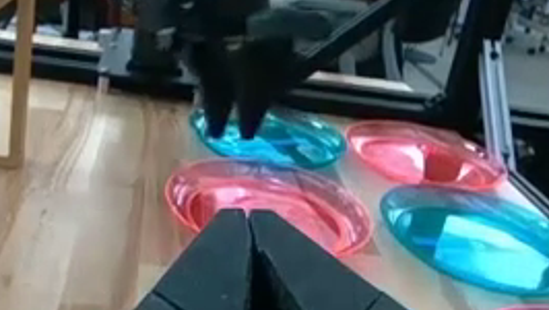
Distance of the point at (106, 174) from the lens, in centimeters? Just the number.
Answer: 54.7
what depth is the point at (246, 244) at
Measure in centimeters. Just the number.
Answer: 8.9
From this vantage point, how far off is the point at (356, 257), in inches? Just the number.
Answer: 19.9
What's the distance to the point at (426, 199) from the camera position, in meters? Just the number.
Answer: 0.608
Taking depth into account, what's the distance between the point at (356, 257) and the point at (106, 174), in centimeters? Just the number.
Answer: 21.1
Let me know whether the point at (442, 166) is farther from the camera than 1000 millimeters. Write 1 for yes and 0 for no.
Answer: 0
